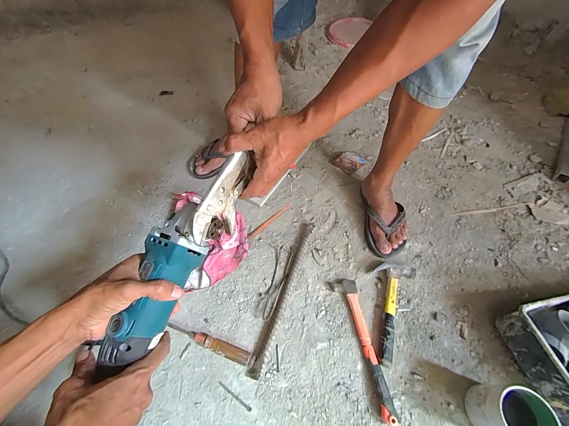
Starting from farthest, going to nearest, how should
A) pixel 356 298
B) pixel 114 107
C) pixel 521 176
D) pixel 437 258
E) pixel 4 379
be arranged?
1. pixel 114 107
2. pixel 521 176
3. pixel 437 258
4. pixel 356 298
5. pixel 4 379

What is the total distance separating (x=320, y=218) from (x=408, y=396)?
41.9 cm

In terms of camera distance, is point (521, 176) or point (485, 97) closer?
point (521, 176)

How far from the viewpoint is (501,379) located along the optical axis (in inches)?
18.20

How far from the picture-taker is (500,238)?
0.660m

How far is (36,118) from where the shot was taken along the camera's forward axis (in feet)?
3.037

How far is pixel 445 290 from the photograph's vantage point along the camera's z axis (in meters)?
0.571

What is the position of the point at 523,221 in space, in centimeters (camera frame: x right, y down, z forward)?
(68.2, 2.3, 69.9)

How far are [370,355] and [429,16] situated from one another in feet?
1.746

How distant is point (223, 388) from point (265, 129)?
47.1 cm

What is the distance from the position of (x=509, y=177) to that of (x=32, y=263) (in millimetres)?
1376

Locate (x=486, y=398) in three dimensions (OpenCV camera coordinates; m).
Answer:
(0.329, 0.303, 0.400)

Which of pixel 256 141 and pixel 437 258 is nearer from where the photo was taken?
pixel 256 141

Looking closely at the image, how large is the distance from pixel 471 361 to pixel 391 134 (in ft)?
1.592

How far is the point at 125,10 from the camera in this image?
4.860 feet

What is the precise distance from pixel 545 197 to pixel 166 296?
1.026 m

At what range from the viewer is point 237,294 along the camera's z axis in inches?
21.95

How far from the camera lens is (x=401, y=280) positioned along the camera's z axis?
588mm

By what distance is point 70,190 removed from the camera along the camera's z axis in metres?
0.725

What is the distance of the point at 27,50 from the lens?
4.011ft

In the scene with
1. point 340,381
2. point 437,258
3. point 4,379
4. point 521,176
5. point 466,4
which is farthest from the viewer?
point 521,176

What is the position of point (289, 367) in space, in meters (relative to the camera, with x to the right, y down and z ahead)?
(0.009, 0.306, 0.485)

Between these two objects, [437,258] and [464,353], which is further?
[437,258]
